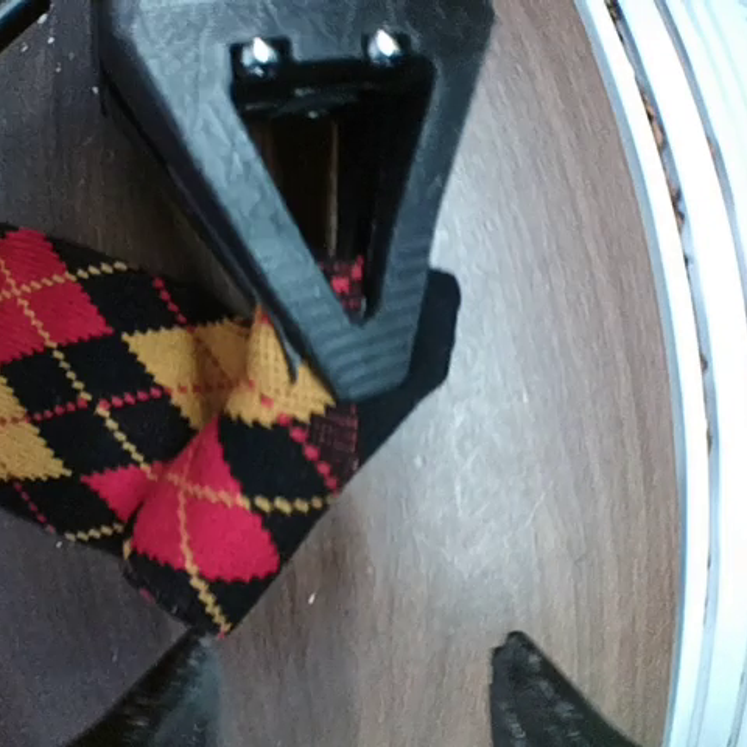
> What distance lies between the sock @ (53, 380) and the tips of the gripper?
10cm
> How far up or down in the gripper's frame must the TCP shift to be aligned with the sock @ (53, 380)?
up 4cm
